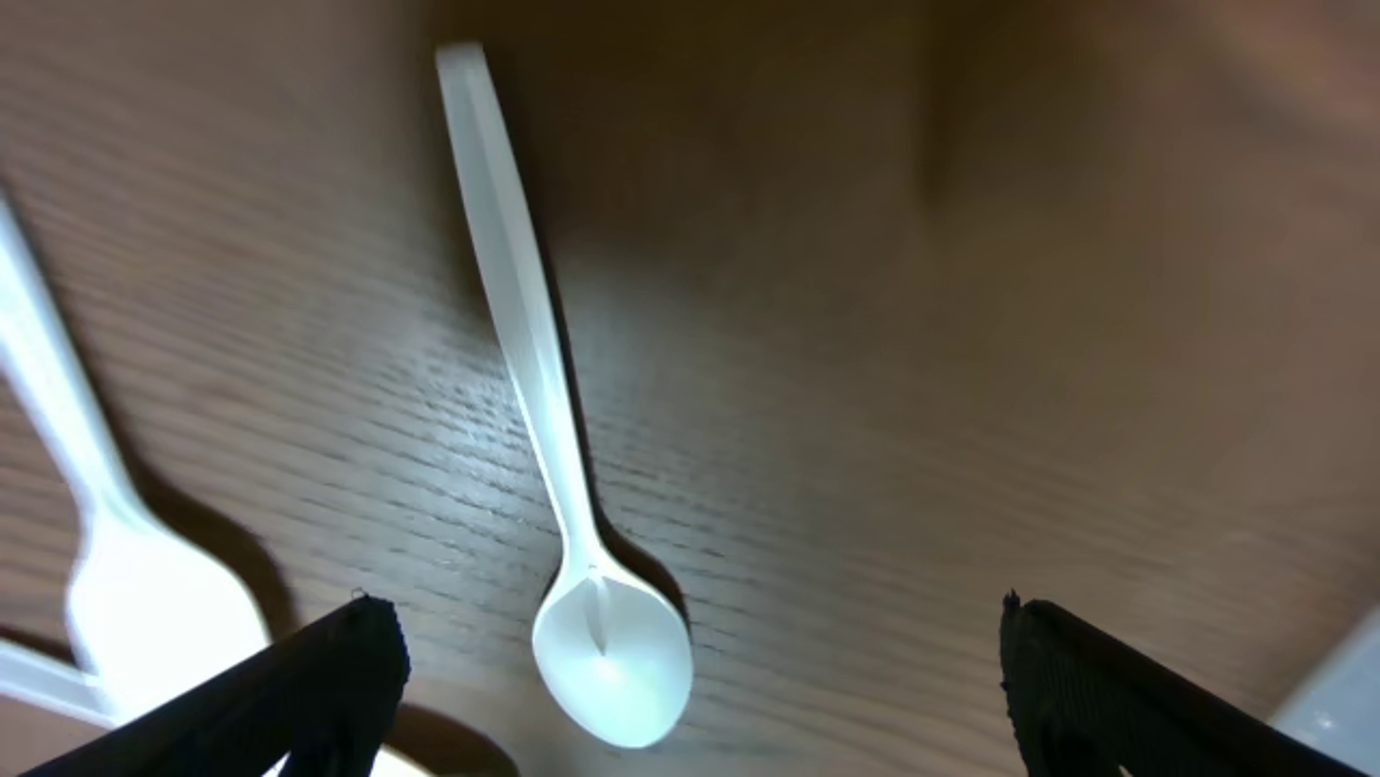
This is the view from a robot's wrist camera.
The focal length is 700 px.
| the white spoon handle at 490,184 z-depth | 12.7 cm |
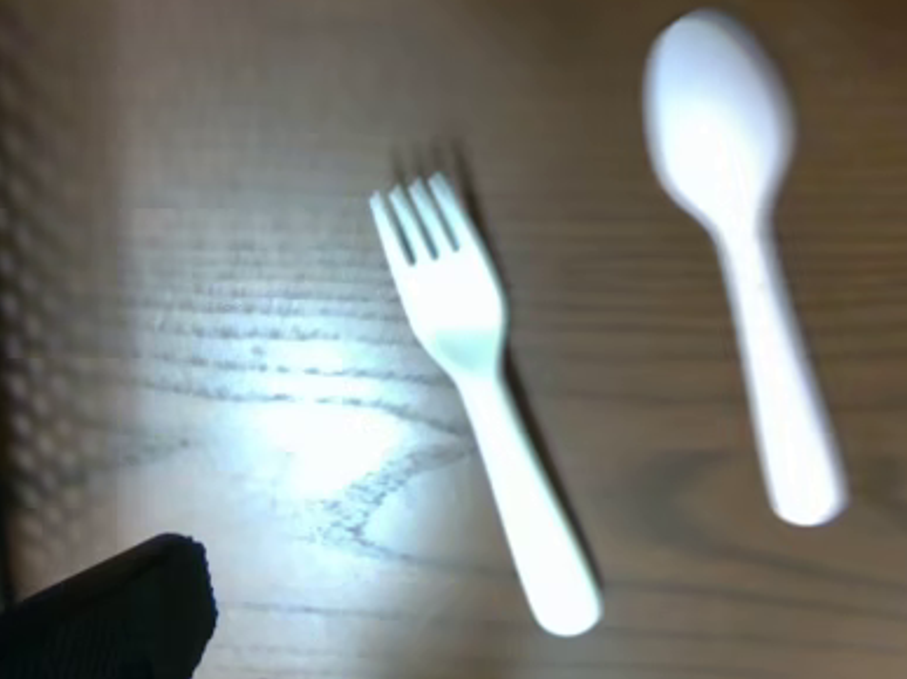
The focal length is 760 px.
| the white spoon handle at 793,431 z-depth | 23.9 cm |
